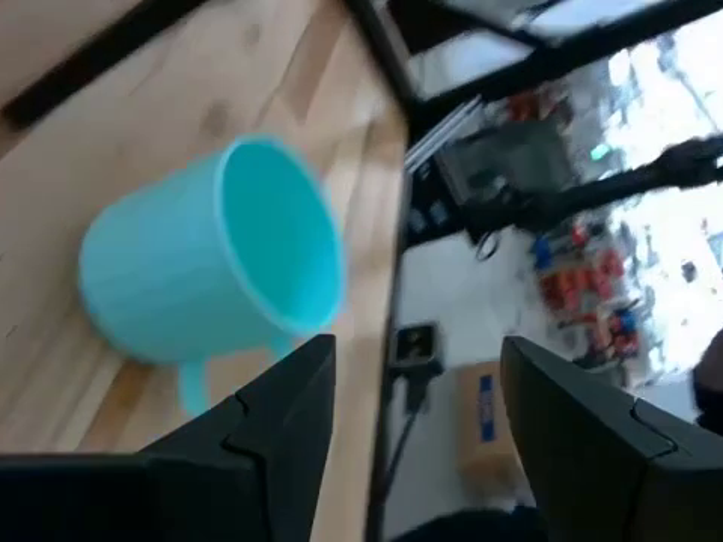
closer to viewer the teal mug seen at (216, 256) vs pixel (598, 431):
pixel (598, 431)
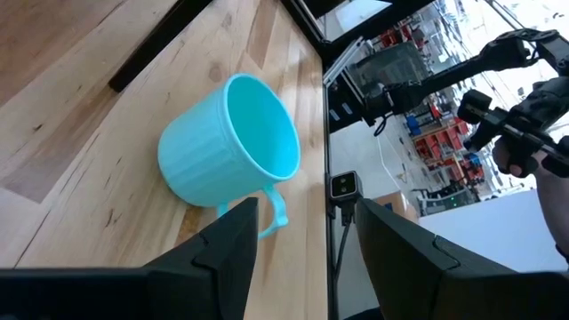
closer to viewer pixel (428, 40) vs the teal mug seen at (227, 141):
teal mug seen at (227, 141)
